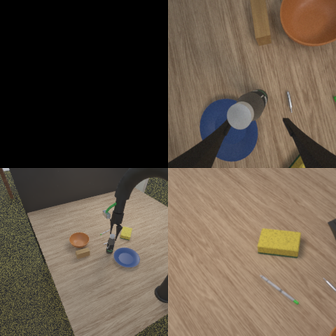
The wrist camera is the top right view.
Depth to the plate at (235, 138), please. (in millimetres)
approximately 268 millimetres

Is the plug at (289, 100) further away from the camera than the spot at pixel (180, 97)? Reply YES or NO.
NO

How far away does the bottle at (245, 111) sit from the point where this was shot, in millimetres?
approximately 112 millimetres

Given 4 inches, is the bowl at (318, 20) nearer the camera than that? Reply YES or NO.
NO

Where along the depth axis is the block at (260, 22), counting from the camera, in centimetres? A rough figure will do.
approximately 21 centimetres

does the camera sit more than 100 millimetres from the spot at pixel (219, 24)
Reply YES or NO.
YES

